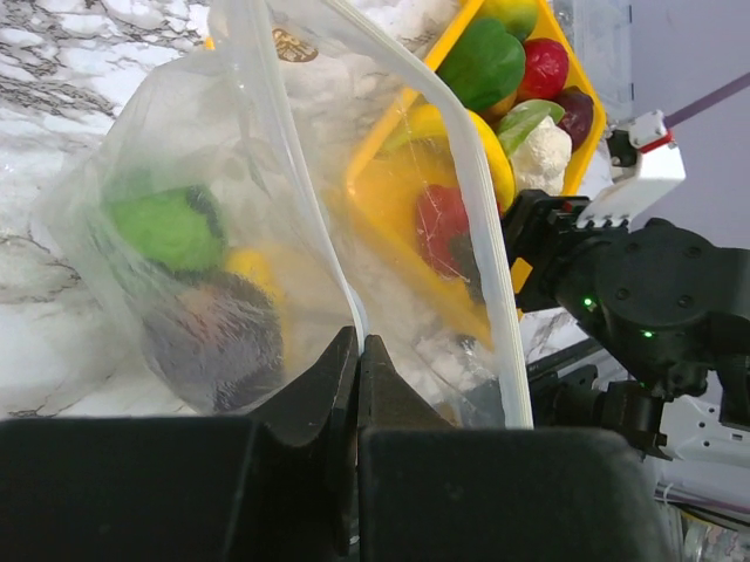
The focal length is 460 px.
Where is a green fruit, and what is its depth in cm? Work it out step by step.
Location: (483, 67)
Opposite edges: (459, 39), (509, 93)
Span in pixels = sqrt((509 - 459)^2 + (93 - 39)^2) = 74 px
True span ≈ 7.2 cm
Depth = focal length * true span / span in pixels = 460 * 7.2 / 74 = 44.8 cm
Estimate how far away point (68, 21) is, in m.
0.301
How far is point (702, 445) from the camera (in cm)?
45.5
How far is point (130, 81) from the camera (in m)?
0.322
